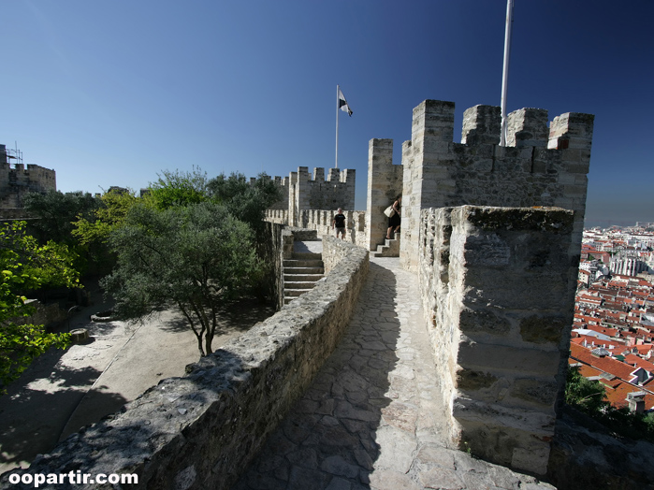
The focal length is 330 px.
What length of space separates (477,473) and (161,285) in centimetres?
1019

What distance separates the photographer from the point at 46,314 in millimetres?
13441

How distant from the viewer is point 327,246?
34.3 feet

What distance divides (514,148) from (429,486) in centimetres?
747

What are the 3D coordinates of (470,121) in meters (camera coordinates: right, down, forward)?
(3.29, -2.85, 7.51)

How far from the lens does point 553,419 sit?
7.40 feet

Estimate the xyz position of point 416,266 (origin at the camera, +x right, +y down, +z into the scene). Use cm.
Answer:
(227, 56, 829)

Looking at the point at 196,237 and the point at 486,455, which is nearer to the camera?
the point at 486,455

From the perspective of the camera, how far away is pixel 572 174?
294 inches

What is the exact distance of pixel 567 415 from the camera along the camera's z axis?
4301 millimetres

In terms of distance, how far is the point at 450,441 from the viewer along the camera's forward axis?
2457 millimetres

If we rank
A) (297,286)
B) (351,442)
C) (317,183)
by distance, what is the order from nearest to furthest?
(351,442) → (297,286) → (317,183)

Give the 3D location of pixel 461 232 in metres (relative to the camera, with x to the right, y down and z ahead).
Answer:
(0.93, -0.09, 2.26)

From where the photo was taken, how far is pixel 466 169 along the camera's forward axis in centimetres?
764

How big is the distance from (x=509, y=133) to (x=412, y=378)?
6971mm

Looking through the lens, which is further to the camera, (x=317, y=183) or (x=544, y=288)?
(x=317, y=183)

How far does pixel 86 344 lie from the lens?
12.1m

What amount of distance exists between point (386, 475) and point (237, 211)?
54.7ft

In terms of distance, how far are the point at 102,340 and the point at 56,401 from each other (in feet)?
13.8

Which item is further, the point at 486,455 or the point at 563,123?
the point at 563,123

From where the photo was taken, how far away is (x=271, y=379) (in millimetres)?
2453

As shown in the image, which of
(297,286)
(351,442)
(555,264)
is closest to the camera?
(555,264)

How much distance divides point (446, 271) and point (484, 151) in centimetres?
522
